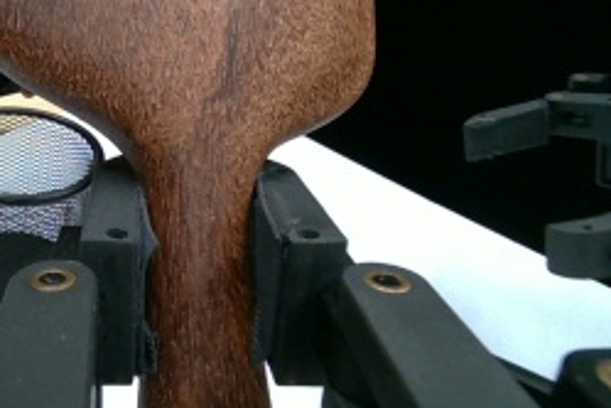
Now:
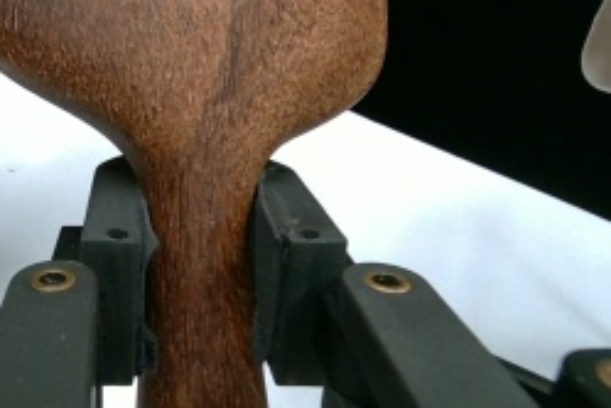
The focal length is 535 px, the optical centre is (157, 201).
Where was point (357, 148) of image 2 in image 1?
[412, 229]
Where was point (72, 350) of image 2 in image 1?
on the gripper
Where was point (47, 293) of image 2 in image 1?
on the gripper
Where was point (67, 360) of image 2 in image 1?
on the gripper
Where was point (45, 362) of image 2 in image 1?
on the gripper
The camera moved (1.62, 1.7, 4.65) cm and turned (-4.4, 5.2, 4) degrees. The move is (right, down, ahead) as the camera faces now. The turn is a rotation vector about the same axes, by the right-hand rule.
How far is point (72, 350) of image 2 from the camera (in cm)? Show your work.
Same point in image 1: it moves with the camera, so can't triangulate
Depth ≈ 6.0 cm
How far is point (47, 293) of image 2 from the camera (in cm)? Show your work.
Same point in image 1: it moves with the camera, so can't triangulate
Depth ≈ 6.9 cm
